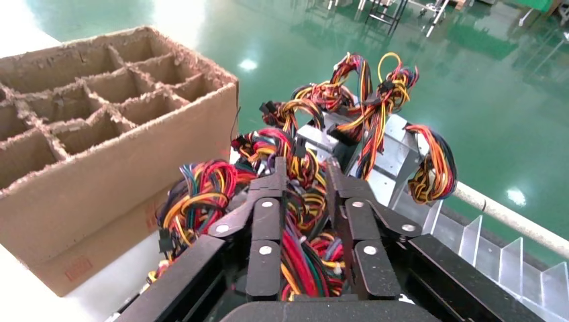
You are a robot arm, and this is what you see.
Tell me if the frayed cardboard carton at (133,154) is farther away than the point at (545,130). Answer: nope
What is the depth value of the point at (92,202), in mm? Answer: around 402mm
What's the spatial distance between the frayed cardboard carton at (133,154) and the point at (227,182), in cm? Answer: around 21.6cm
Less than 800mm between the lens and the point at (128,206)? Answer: yep
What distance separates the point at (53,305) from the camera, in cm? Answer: around 47.5cm
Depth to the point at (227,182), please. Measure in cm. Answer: around 26.8cm
